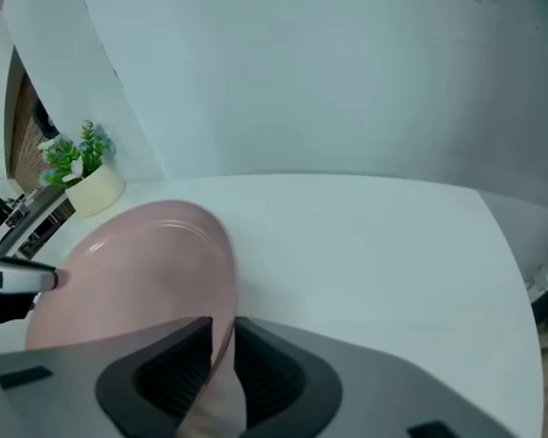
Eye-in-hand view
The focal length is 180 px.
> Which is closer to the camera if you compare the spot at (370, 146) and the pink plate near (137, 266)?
The pink plate near (137, 266).
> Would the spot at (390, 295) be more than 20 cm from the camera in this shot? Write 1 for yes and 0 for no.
0
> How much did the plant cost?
I can't tell the plant's price from a photo.
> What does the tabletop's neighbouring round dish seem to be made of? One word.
Plastic
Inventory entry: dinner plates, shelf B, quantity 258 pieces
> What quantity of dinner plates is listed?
The entry lists 258 pieces.
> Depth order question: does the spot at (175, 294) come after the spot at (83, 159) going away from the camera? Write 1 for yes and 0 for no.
0
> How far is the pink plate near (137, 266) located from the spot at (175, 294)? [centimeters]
Approximately 6.1 cm.
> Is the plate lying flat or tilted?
Tilted up on its edge
